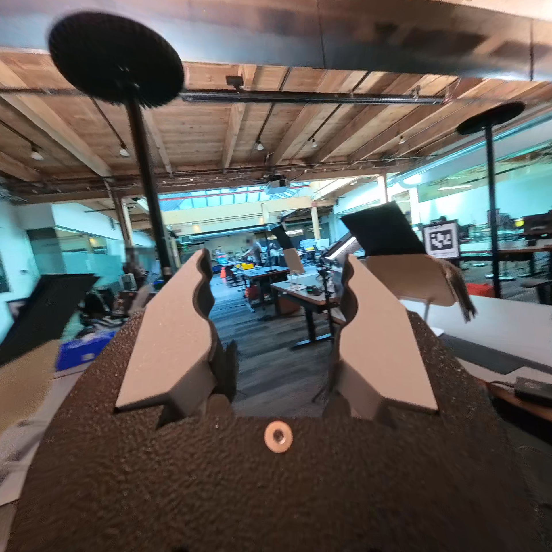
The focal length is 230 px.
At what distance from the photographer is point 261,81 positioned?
3.208 m

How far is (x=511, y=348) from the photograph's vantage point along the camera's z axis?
0.787 meters

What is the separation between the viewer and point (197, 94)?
2641mm

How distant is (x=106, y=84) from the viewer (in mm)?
861

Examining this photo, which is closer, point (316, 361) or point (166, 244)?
point (166, 244)

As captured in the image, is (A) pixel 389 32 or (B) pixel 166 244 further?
(A) pixel 389 32

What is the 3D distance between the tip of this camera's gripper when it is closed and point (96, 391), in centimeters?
11.2

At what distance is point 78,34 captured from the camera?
0.686 m

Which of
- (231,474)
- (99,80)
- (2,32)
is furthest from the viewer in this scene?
(2,32)

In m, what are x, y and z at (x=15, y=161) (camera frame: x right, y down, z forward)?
(-4.608, -2.021, 4.095)

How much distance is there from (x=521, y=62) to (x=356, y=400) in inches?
146.07

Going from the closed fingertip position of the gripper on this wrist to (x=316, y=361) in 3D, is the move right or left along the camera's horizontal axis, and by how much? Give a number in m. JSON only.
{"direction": "right", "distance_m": 0.412}

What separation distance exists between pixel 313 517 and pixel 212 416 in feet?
0.089

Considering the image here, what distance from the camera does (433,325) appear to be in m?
1.058

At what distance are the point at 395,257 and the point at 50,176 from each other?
22.714ft

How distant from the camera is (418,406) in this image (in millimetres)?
59

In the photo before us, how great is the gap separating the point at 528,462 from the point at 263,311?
3.745 meters

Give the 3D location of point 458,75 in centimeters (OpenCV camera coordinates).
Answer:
(154.3, -169.7, 196.2)

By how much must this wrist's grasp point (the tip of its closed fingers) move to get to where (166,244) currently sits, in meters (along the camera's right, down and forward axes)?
(-0.432, -0.108, 0.762)

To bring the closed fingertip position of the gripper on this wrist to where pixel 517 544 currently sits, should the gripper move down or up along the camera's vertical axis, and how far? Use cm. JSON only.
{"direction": "down", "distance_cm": 6.1}

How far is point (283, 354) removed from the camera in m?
2.620

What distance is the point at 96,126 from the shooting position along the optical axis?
11.810 feet

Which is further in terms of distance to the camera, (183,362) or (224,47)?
(224,47)

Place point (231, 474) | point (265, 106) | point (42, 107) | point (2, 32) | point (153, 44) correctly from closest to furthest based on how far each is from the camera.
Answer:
1. point (231, 474)
2. point (153, 44)
3. point (2, 32)
4. point (42, 107)
5. point (265, 106)

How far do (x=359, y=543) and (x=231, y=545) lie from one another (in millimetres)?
20

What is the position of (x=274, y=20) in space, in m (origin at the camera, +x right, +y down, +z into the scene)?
(-0.010, -1.654, 1.500)

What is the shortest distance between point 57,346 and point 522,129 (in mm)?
7262
